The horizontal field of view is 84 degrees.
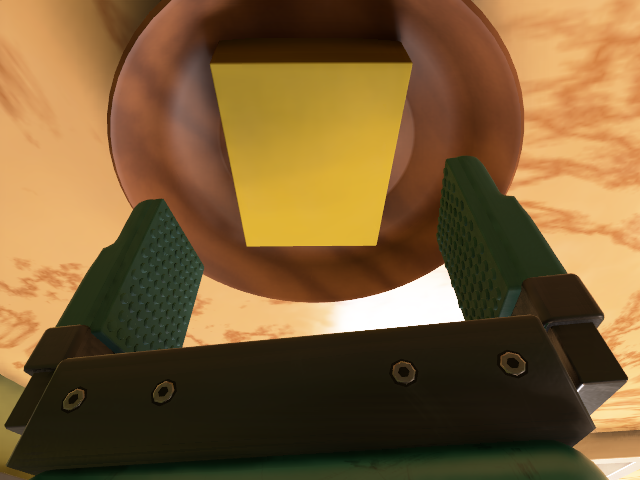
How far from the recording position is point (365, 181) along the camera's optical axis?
7.18 inches

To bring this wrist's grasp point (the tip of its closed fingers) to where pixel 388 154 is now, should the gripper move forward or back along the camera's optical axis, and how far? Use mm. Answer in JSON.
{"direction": "forward", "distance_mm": 40}

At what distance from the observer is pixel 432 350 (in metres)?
0.062

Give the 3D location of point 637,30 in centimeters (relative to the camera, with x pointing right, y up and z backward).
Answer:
(14.9, 9.9, -16.7)

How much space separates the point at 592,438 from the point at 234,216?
73.9 cm

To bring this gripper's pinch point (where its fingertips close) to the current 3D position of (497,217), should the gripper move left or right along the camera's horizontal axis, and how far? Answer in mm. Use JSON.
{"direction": "right", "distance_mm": 49}

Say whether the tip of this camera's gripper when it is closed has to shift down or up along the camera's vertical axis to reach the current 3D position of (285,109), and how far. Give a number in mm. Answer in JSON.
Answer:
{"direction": "up", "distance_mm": 49}

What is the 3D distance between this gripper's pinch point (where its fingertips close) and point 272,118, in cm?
5.4

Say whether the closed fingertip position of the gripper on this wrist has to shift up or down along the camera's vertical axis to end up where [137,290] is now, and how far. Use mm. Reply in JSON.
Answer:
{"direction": "down", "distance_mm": 22}

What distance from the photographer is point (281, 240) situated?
0.213 m

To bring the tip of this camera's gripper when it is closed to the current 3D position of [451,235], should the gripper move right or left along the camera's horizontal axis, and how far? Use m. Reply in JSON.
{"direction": "right", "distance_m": 0.047}

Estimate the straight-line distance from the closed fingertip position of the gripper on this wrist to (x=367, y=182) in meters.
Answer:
0.063

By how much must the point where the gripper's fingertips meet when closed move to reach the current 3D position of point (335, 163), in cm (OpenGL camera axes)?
(1.2, 3.0, -4.2)

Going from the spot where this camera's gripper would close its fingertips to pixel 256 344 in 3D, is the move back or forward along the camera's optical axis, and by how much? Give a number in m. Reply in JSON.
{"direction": "back", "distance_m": 0.063}

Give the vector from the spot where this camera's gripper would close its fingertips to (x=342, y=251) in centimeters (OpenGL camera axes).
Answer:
(2.0, -1.6, -11.6)

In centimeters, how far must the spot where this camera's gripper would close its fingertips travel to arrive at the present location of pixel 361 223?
7.8

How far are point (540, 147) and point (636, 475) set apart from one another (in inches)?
44.04

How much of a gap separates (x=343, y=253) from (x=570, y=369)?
18.5cm

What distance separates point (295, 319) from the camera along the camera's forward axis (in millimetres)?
340

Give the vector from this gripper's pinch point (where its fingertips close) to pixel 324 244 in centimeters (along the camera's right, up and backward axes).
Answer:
(0.7, -1.0, -8.5)
